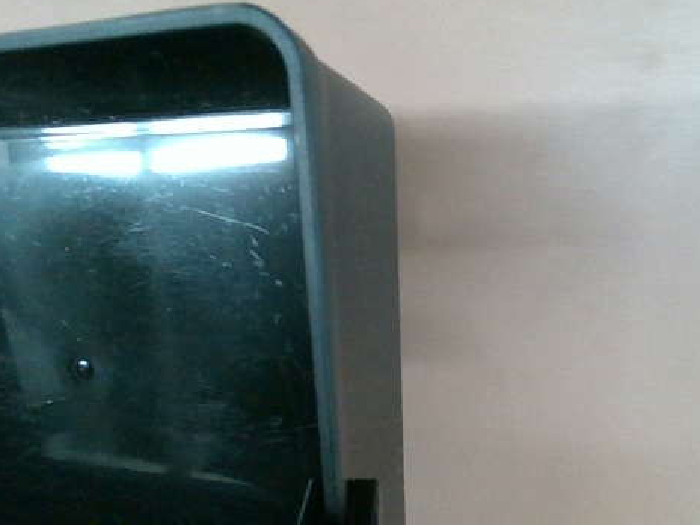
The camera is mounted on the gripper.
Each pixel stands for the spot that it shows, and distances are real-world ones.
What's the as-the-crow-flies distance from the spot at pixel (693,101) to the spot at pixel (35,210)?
29.6 cm.
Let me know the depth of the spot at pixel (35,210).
24.9 cm.
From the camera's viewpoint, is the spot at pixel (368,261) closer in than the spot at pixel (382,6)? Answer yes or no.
Yes.
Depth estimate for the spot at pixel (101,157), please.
23.3 cm.
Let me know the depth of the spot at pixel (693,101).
26.8 cm.
